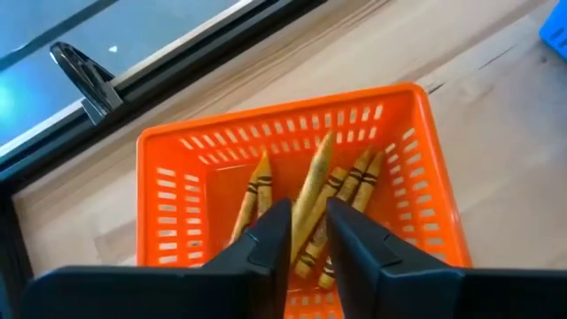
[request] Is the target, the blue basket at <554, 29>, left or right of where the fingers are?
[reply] Should be right.
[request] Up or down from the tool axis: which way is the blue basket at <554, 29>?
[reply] Shift up.
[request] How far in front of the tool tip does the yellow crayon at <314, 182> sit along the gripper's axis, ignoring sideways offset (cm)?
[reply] I'd say 5cm.
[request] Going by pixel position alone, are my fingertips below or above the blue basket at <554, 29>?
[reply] In the picture, the fingertips are below the blue basket at <554, 29>.
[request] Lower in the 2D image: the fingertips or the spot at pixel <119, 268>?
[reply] In the 2D image, the spot at pixel <119, 268> appears lower than the fingertips.
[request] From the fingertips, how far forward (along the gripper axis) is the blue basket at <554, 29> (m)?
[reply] Roughly 0.10m.
